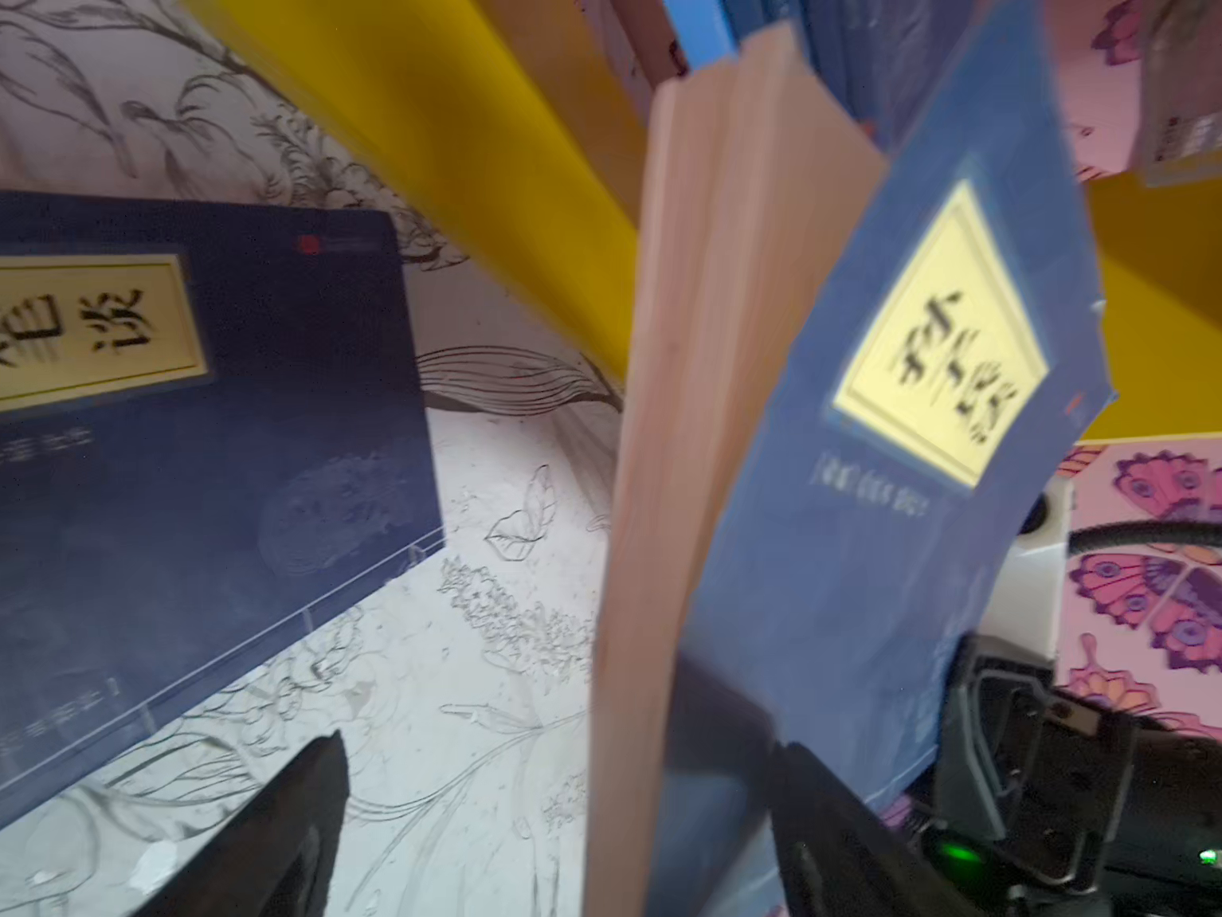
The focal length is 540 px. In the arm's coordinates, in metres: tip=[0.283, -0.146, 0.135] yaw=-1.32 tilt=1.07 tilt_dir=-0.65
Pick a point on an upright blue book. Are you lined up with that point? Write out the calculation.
Upright blue book: at (855, 580)
Spot straight below the gripper: (550, 777)
Offset right in the image ≈ 0.035 m
Offset up in the image ≈ 0.031 m
Image right, in the arm's axes = (cos(yaw), sin(yaw)) = (cos(-1.32), sin(-1.32)) = (0.248, -0.969)
Image up, in the arm's axes = (-sin(yaw), cos(yaw)) = (0.969, 0.248)
Move = offset right · image right + offset up · image up = 0.035 · (0.248, -0.969) + 0.031 · (0.969, 0.248) = (0.039, -0.026) m
Goal = tip + move = (0.283, -0.146) + (0.039, -0.026) = (0.322, -0.172) m
Distance to move = √(0.039² + (-0.026)²) = 0.047 m
Lined up (within 0.02 m)? 0.047 ≥ 0.02, so no
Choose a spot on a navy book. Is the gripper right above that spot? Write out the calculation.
Navy book: at (110, 512)
Spot straight below the gripper: (550, 777)
Offset right in the image ≈ -0.032 m
Offset up in the image ≈ 0.044 m
Image right, in the arm's axes = (cos(yaw), sin(yaw)) = (cos(-1.32), sin(-1.32)) = (0.248, -0.969)
Image up, in the arm's axes = (-sin(yaw), cos(yaw)) = (0.969, 0.248)
Move = offset right · image right + offset up · image up = -0.032 · (0.248, -0.969) + 0.044 · (0.969, 0.248) = (0.035, 0.042) m
Goal = tip + move = (0.283, -0.146) + (0.035, 0.042) = (0.318, -0.104) m
Distance to move = √(0.035² + 0.042²) = 0.055 m
Lined up (within 0.02 m)? 0.055 ≥ 0.02, so no
